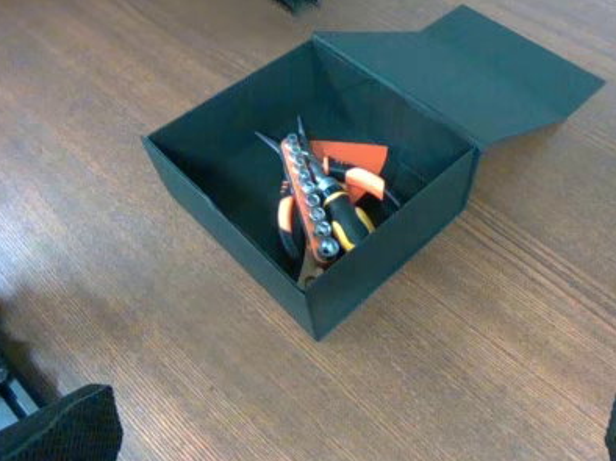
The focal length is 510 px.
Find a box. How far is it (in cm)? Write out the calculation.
Pixel: (432, 91)
Edges: (302, 44), (456, 214)
Size in the image = sqrt((456 - 302)^2 + (214 - 44)^2) = 229 px
Real size: about 21.2 cm
Depth = focal length * real size / size in the image = 510 * 21.2 / 229 = 47.2 cm
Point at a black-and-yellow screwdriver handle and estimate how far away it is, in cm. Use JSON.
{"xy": [352, 222], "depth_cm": 40.1}
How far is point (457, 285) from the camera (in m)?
0.419
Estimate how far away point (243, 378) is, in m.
0.378
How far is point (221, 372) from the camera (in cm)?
38.1
